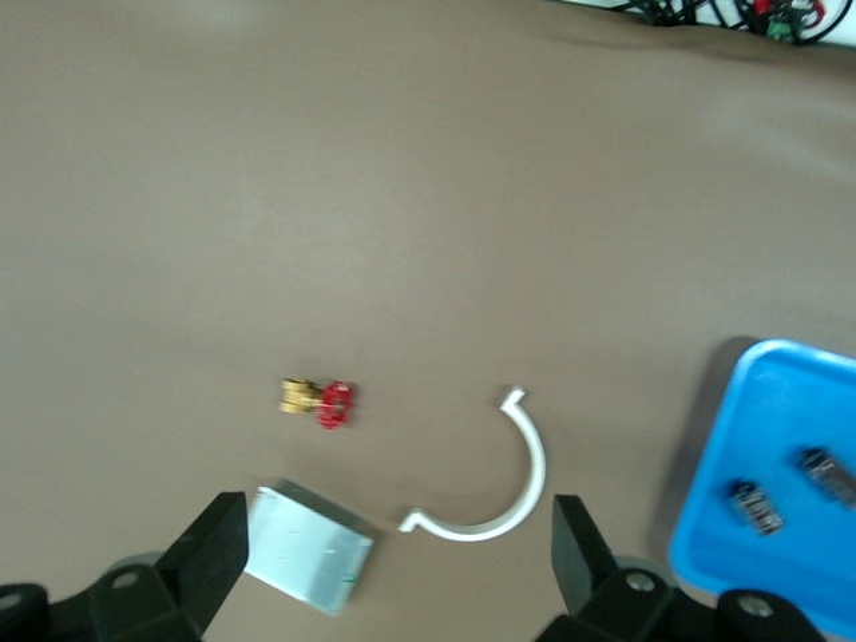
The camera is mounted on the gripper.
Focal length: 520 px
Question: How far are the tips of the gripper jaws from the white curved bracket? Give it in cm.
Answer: 42.2 centimetres.

